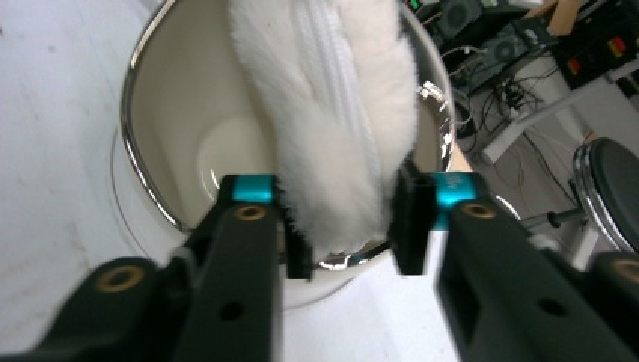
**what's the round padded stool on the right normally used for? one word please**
sitting

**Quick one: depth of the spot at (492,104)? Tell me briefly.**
Around 158.3 centimetres.

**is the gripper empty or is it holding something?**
it's holding a fluffy white item between its fingers.

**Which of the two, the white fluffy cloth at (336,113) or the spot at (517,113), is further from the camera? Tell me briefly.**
The spot at (517,113), by depth.

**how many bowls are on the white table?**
there is one bowl on the table.

